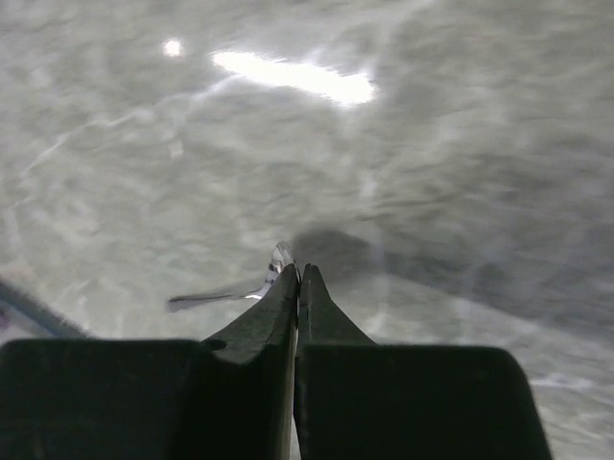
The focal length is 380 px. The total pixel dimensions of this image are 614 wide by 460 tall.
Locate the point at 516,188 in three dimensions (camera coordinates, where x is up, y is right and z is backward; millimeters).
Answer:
(12, 61, -108)

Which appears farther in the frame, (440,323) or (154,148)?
(154,148)

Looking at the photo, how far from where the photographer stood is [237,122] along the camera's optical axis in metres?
0.145

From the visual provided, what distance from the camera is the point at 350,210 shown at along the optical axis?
0.467ft

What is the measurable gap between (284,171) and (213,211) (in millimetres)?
53

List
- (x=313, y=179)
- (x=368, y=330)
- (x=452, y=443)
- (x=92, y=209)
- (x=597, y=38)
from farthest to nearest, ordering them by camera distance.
(x=92, y=209), (x=368, y=330), (x=313, y=179), (x=597, y=38), (x=452, y=443)

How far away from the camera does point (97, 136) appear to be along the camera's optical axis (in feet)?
0.643

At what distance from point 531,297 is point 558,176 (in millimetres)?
45

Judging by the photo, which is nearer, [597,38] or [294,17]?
[597,38]

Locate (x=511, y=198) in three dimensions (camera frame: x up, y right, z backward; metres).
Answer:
(0.009, 0.060, -0.111)

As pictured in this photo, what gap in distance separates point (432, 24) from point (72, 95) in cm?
17.4

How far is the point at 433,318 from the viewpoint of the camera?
153 millimetres

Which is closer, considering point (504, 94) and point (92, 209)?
point (504, 94)

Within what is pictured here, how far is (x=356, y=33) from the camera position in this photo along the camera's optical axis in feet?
0.346

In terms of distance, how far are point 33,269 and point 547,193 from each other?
444mm

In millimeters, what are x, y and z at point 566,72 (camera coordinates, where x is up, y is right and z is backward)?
(37, 61, -88)

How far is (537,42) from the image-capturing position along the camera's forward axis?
8.7cm

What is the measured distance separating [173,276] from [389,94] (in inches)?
7.22

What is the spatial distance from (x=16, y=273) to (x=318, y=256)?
412 mm

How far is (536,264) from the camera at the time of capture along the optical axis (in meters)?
0.118

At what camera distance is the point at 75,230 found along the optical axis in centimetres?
27.6

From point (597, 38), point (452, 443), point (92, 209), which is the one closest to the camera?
point (452, 443)

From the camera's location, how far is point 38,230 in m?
0.312
